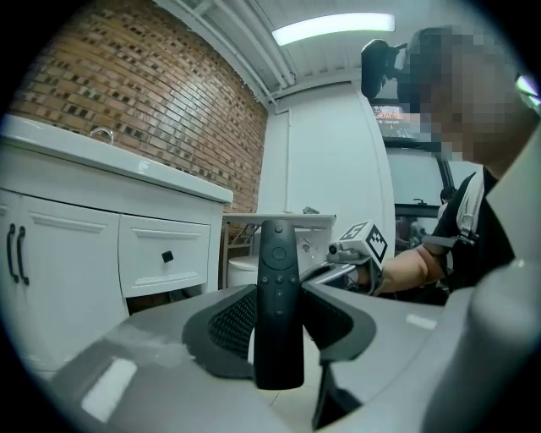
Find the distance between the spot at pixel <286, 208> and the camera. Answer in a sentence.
The spot at pixel <286, 208> is at a depth of 136.6 cm.
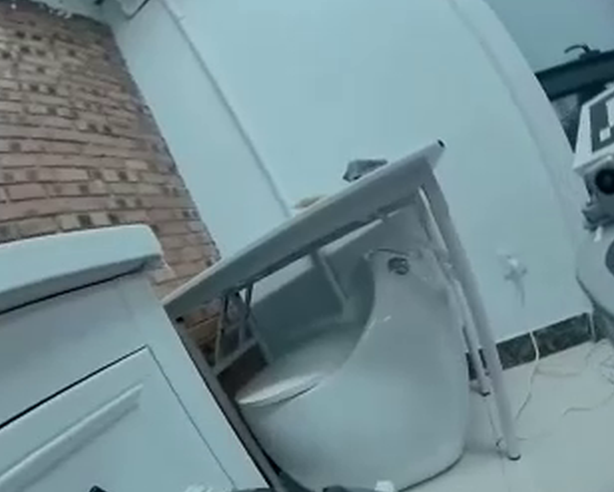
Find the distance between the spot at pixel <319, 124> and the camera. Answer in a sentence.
The spot at pixel <319, 124> is at a depth of 120.6 cm.
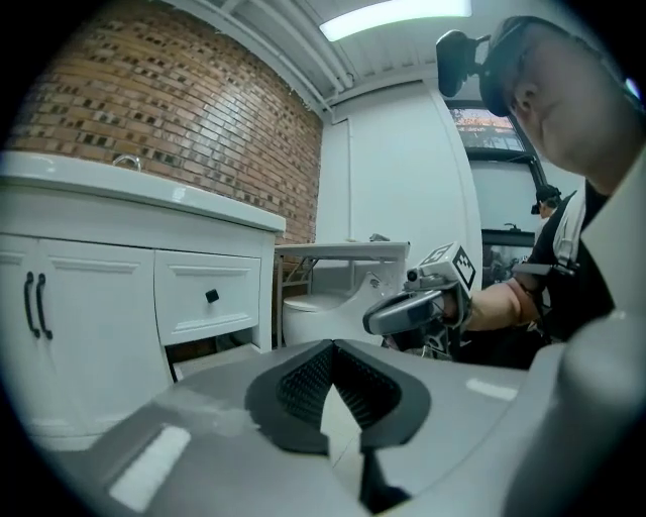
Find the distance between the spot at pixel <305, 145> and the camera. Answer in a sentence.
The spot at pixel <305, 145> is at a depth of 138.6 cm.
